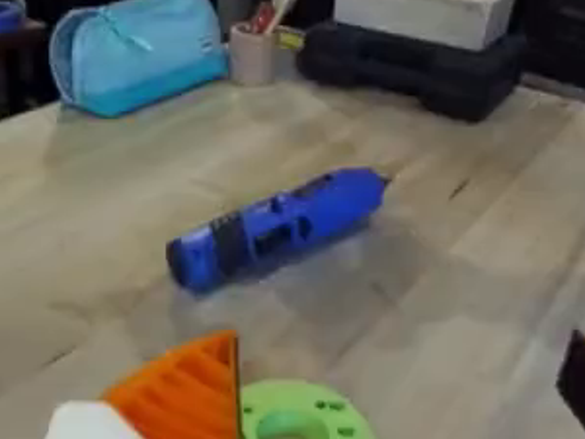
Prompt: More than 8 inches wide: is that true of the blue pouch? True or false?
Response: False.

